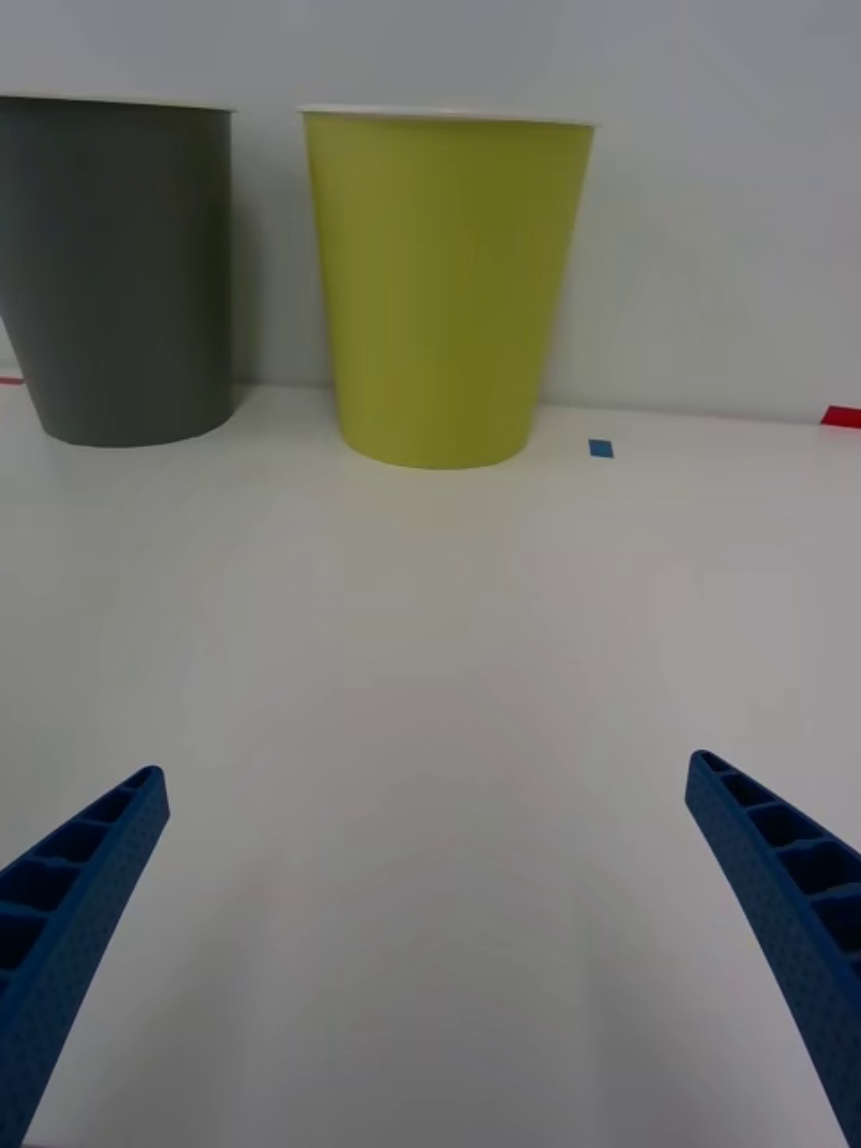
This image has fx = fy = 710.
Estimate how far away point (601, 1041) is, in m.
0.20
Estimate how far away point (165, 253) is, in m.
0.49
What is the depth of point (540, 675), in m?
0.34
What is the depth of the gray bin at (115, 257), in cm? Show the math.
Actual size ≈ 23.1 cm
Opposite edges: (115, 103), (115, 445)
Size in the image = 445 - 103 = 342 px
Depth = focal length × actual size / size in the image = 710 × 23.1 / 342 = 48.0 cm
